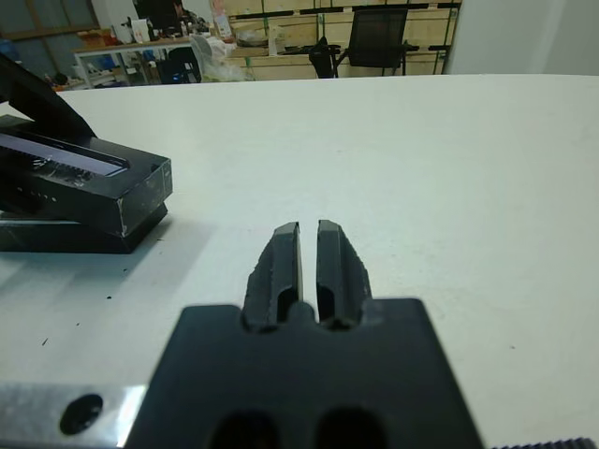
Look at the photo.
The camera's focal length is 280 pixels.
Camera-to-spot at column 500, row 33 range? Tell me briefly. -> Approximately 78.2 inches.
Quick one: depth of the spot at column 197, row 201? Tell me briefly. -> 8.7 inches from the camera.
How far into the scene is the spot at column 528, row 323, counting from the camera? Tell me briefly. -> About 4.8 inches.
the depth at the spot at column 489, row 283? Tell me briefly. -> Close to 5.5 inches.
